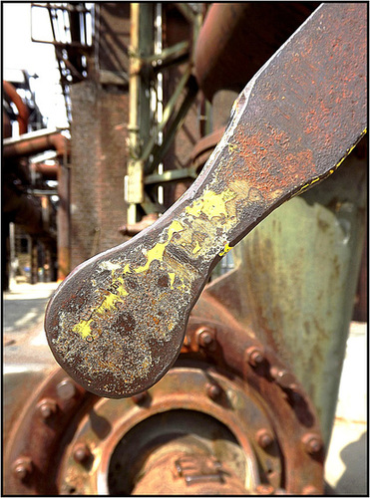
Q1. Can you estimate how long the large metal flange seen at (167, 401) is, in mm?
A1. 380 millimetres.

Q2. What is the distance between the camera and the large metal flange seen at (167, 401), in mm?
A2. 964 millimetres.

